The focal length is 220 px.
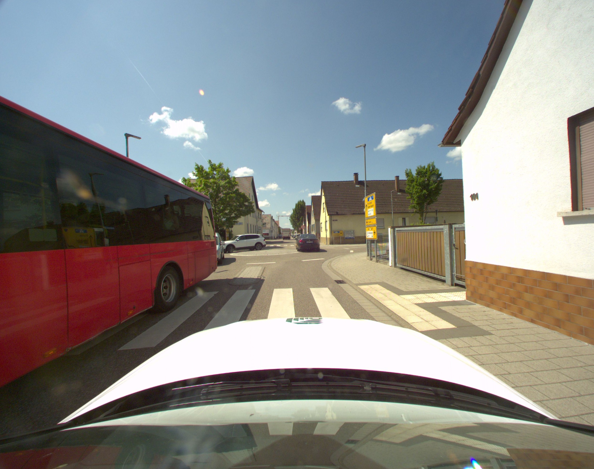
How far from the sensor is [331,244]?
2812 cm

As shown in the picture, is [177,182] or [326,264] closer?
[177,182]

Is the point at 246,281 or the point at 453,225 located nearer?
the point at 453,225

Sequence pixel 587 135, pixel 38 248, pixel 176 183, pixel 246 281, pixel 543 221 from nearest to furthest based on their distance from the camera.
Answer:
pixel 38 248
pixel 587 135
pixel 543 221
pixel 176 183
pixel 246 281

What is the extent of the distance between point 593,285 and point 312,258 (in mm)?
11332

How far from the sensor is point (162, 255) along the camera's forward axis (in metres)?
4.47

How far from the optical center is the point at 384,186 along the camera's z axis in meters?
32.1

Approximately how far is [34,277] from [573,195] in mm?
6341

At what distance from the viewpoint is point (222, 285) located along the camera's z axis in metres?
6.89

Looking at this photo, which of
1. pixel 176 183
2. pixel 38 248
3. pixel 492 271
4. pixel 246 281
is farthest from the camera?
pixel 246 281

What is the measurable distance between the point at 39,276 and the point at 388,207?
30860 mm

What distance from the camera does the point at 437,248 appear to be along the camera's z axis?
654 cm

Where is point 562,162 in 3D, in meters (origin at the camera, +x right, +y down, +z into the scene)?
(3.50, -0.94, 2.97)

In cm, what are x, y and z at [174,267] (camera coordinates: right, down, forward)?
(-284, 75, 497)

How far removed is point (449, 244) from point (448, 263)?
0.50 meters

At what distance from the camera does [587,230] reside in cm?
275

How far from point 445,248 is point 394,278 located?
1.72 metres

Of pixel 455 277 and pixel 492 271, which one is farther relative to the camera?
pixel 455 277

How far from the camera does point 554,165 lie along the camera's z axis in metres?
3.07

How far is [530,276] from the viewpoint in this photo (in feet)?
11.2

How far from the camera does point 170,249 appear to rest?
4.80 m

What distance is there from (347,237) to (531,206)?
25248 millimetres

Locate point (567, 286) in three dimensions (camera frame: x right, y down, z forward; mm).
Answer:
(3506, 693, 2923)
